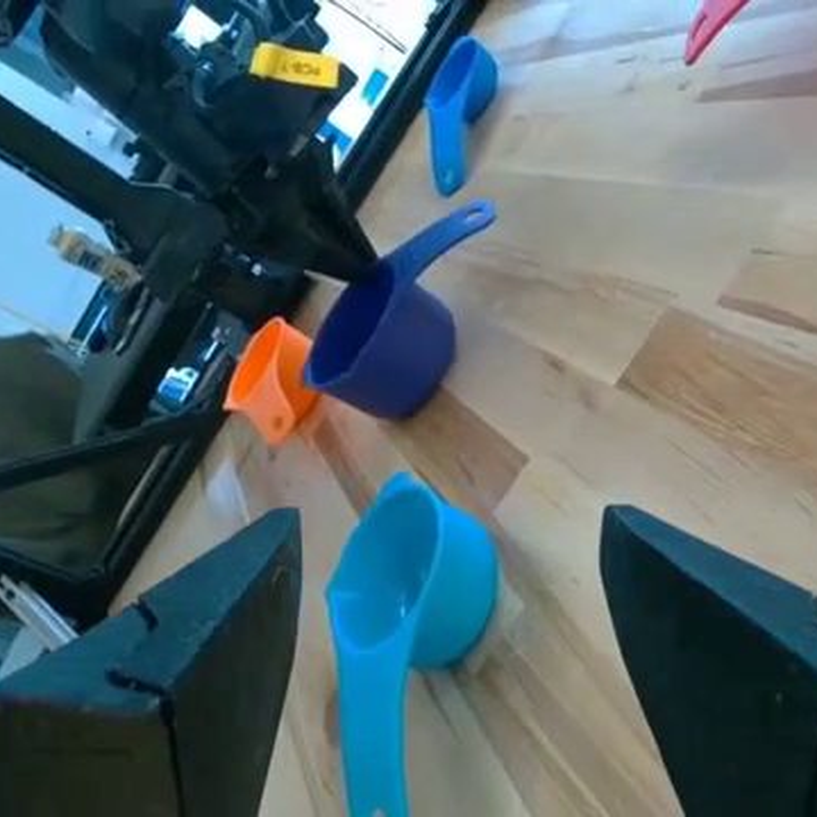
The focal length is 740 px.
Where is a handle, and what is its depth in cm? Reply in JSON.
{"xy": [470, 219], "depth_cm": 38.8}
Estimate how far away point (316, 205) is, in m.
0.43
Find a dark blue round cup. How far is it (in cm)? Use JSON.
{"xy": [384, 348], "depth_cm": 38.9}
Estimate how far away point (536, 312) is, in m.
0.37
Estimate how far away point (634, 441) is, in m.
0.27
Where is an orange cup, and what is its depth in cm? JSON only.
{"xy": [268, 393], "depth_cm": 51.8}
